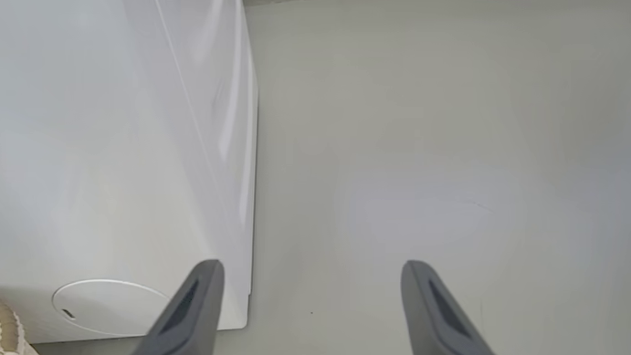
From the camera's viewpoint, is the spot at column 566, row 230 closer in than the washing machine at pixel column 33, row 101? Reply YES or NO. NO.
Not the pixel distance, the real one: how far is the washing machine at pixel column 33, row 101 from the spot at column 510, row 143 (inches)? ~20.9 inches
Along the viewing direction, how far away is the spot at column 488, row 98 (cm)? Around 64.1 centimetres.
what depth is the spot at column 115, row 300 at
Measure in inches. About 14.2 inches.
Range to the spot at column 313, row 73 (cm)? Its depth is about 71.7 centimetres.
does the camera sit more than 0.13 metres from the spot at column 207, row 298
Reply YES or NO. NO.
